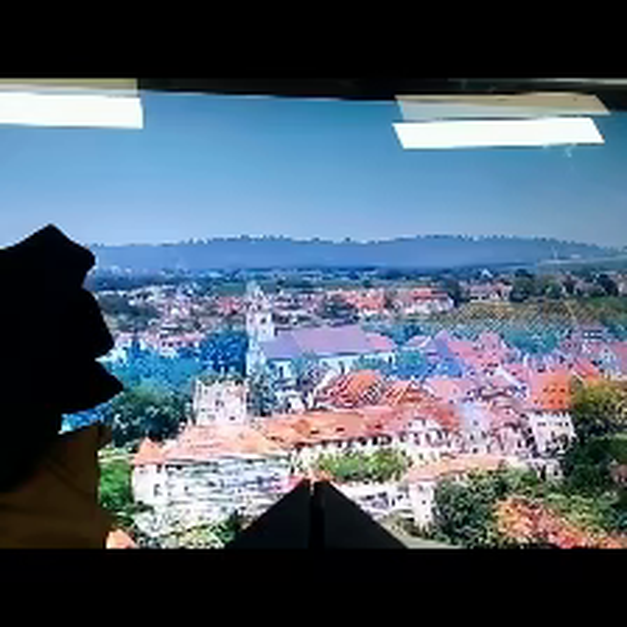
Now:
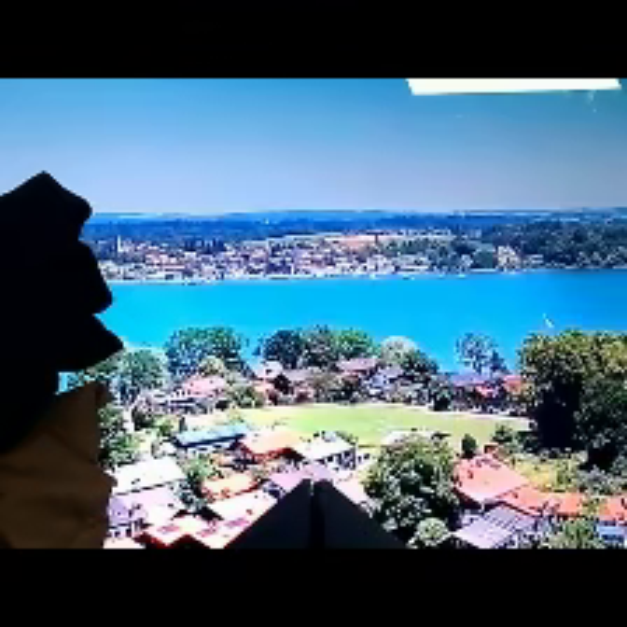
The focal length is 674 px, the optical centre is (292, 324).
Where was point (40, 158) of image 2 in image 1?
[46, 209]
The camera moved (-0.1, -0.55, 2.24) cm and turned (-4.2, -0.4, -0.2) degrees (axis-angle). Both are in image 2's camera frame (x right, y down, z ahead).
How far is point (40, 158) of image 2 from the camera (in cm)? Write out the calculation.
In image 1: (46, 209)
Lens distortion: small
With the camera's turn undone = (46, 209) rotated by (4.2, 0.4, 0.2) degrees = (48, 157)
Shift in x = 48 - 40 = 8 px, too small to triangulate
Estimated depth ~ 57.2 cm
